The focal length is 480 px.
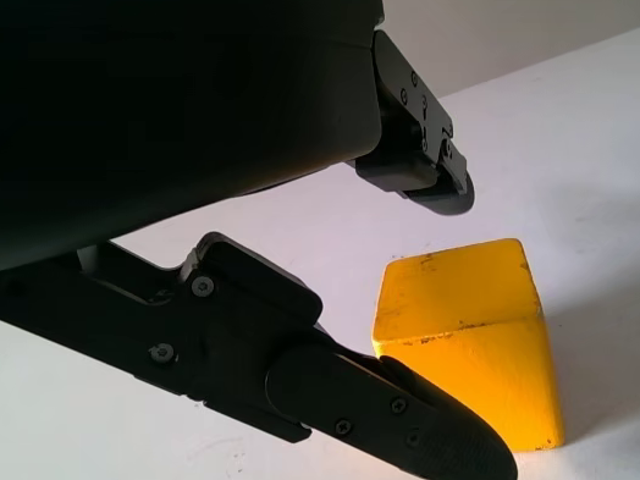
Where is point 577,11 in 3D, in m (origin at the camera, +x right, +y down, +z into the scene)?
(0.246, -0.219, 0.452)

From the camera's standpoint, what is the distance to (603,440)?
0.145m

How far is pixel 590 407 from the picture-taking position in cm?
15.6

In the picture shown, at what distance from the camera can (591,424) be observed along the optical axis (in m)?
0.151

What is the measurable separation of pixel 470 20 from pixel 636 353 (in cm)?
39.1

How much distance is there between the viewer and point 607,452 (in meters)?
0.142

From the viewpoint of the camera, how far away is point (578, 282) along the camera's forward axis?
206mm

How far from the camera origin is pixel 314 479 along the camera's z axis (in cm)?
17.3

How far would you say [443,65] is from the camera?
48.5cm

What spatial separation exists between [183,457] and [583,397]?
0.521ft

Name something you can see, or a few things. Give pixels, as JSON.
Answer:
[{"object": "yellow block", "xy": [470, 332]}]

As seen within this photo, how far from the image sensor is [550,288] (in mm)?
208

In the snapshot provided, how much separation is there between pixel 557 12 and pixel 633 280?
1.183 ft

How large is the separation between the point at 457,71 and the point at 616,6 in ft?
0.515

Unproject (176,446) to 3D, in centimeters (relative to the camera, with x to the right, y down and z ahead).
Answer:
(-6.2, 9.0, 20.8)
